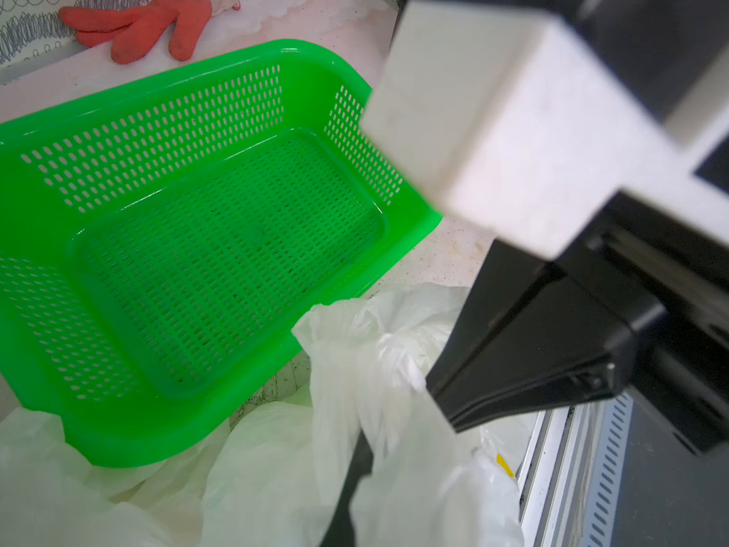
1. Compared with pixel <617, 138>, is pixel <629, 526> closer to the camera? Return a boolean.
false
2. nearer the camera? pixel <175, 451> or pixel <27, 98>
pixel <175, 451>
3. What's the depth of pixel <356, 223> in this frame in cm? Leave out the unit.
40.0
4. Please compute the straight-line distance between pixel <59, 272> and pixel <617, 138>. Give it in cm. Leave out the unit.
39.4
